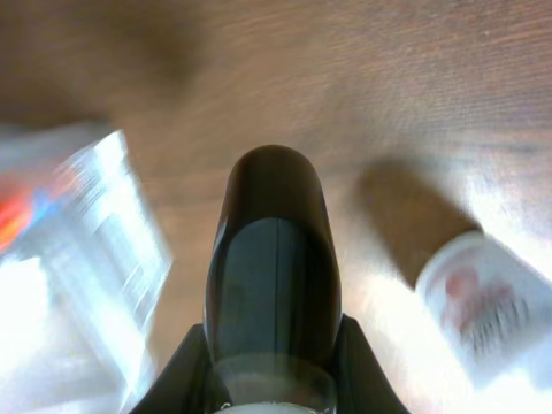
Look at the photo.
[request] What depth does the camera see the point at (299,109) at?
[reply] 22cm
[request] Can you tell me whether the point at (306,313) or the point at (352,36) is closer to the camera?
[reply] the point at (306,313)
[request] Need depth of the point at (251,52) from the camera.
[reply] 20cm
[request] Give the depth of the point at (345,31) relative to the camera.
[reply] 20cm
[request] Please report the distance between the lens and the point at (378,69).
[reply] 21cm
